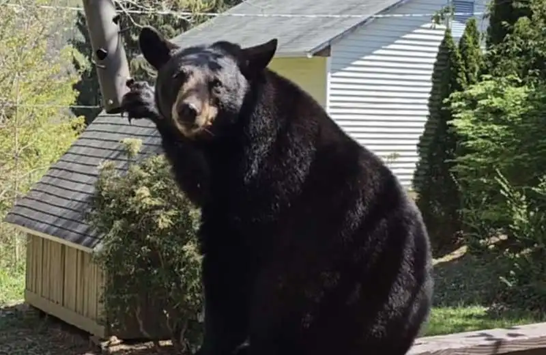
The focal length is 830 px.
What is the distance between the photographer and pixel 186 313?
6961mm

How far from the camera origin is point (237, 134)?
5.96 ft

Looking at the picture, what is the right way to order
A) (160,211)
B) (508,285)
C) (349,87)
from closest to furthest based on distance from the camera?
(160,211), (508,285), (349,87)

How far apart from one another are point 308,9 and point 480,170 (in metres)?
5.19

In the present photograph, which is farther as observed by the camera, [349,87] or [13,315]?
[349,87]

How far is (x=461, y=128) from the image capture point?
408 inches

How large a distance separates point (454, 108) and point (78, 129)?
693 cm

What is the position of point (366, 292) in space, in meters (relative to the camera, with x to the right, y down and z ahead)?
(0.21, 0.26, 1.90)

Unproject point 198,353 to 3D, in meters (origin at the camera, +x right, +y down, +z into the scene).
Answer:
(-0.19, 0.45, 2.12)

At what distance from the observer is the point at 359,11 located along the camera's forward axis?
12.6 m

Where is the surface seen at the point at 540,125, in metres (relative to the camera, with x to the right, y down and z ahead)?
(2.91, -0.56, 9.05)

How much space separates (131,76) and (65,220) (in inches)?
279

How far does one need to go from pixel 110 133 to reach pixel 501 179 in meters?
4.40

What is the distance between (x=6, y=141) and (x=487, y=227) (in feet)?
22.9

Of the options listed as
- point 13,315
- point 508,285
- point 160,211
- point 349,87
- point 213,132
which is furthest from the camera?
point 349,87

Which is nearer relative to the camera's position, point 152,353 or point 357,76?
point 152,353

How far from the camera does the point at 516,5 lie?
1055 centimetres

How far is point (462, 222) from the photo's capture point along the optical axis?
11.1 metres

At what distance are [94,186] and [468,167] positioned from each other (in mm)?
4816

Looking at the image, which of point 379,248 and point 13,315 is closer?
point 379,248

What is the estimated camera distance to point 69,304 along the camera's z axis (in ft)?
29.1

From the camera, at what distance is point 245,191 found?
5.88 feet

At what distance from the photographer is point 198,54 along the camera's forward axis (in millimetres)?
1877
